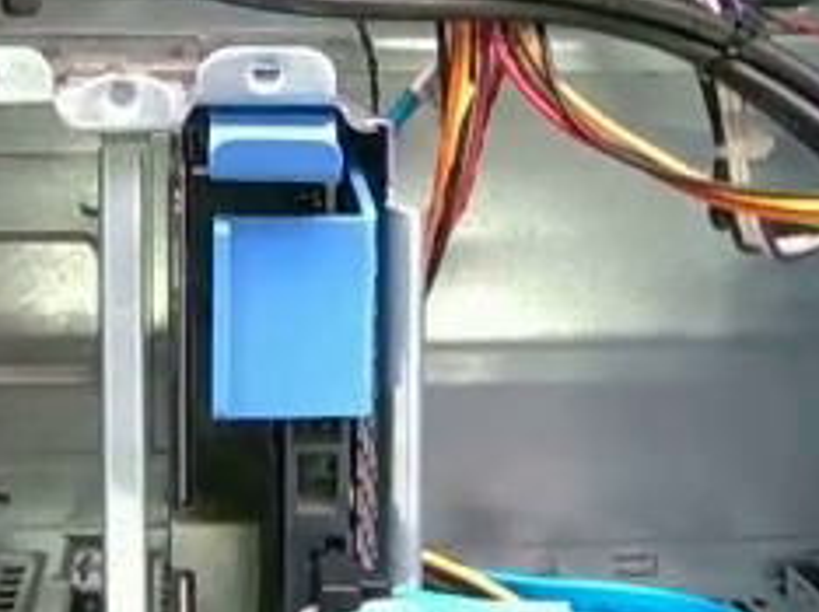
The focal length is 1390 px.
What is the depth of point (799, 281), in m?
0.350
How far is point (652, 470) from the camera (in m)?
0.350
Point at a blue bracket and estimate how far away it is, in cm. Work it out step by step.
Pixel: (288, 274)
Endpoints: (292, 109), (297, 420)
Size in pixels = √((297 - 292)² + (420 - 109)²) = 311 px
Physical size ≈ 4.0 cm
Distance from the camera = focal length × physical size / size in pixels = 1390 × 4.0 / 311 = 17.9 cm
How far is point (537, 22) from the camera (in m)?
0.257
